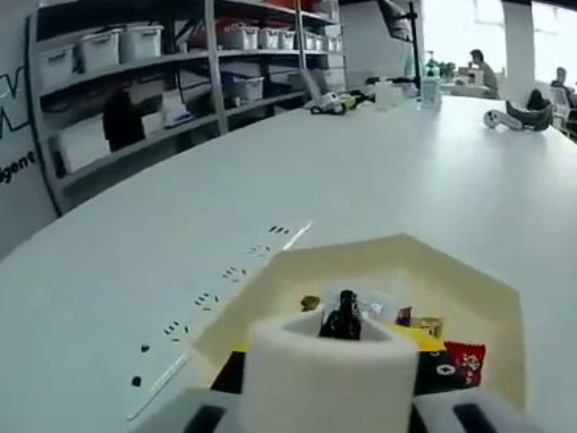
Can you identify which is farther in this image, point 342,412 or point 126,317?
point 126,317

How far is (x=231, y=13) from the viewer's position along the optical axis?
2.334 m

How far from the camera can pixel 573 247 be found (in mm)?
181

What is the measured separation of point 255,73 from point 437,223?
3.445m

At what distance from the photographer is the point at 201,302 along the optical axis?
0.780 ft

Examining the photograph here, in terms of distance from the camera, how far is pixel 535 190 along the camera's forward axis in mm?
298

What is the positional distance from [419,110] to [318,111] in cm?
40.9

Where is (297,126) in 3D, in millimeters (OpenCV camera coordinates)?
(25, -302, 904)

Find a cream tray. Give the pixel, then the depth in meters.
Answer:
(490, 309), 0.149 meters

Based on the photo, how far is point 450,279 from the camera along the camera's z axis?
0.598 feet

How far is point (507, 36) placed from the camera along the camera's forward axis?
303.3 cm

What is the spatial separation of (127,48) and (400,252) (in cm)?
199.4

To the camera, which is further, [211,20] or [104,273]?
[211,20]

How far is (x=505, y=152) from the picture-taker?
454mm

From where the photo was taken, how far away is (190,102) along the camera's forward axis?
240.5 centimetres

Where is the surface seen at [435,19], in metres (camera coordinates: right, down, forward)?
(2.552, -3.686, 3.668)

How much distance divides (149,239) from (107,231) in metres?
0.127
